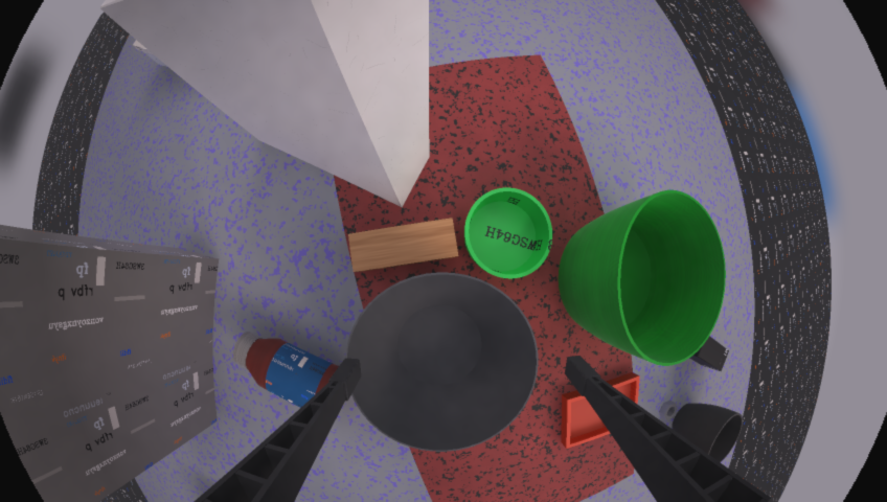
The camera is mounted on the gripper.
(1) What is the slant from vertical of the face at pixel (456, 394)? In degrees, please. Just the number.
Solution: 32
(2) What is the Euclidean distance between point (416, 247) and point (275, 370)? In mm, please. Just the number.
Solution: 140
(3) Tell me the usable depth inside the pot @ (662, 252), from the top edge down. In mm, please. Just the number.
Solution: 85
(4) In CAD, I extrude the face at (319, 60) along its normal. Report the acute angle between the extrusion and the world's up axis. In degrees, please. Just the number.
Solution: 90
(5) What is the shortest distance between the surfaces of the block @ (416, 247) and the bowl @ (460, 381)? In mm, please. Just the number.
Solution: 21
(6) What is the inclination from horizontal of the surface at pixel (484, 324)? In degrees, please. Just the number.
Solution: 57
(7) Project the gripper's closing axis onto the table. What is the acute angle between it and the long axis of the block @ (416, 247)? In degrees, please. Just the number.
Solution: 9
